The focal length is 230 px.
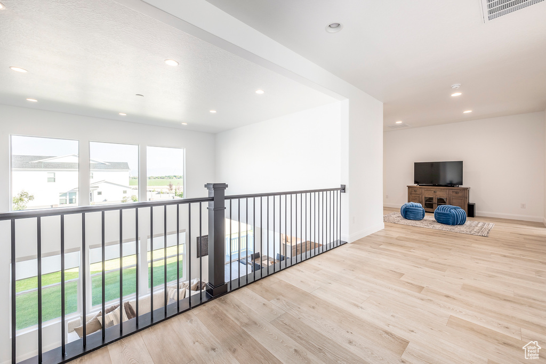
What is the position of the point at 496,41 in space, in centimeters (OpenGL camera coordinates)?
(234, 147, -245)

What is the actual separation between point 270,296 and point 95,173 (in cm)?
547

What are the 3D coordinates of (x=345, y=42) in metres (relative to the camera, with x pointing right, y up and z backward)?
(0.76, 1.46, -2.44)

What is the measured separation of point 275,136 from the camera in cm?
555

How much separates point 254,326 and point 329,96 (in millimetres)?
3253

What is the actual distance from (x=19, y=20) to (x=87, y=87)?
165cm

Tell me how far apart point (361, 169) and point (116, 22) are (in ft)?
12.0

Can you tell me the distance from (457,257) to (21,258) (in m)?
7.48

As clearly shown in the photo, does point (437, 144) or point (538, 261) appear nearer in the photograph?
point (538, 261)

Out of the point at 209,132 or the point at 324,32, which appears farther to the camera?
the point at 209,132

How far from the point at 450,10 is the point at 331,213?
2825 millimetres

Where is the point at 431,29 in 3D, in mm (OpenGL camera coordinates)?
(1520, 1461, -2242)

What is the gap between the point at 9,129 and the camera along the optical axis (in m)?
4.47

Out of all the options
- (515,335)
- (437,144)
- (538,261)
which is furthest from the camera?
(437,144)

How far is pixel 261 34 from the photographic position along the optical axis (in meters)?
2.29

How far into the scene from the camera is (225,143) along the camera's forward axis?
7.12m

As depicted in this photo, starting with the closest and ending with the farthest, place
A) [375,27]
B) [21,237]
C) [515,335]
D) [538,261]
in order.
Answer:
[515,335] < [375,27] < [538,261] < [21,237]

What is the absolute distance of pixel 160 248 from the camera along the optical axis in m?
6.80

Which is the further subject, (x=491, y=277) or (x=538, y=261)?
(x=538, y=261)

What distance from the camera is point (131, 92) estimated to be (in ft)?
12.3

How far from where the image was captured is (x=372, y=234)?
421cm

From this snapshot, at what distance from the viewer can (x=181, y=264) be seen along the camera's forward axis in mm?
7211

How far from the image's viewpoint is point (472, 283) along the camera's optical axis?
2295 millimetres
